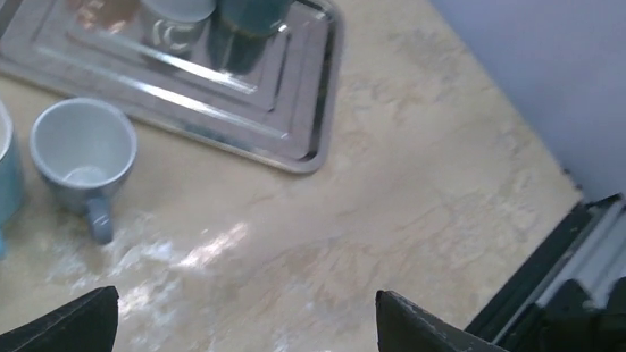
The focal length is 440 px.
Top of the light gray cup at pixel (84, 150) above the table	87 millimeters
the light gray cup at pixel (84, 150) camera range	356 millimeters
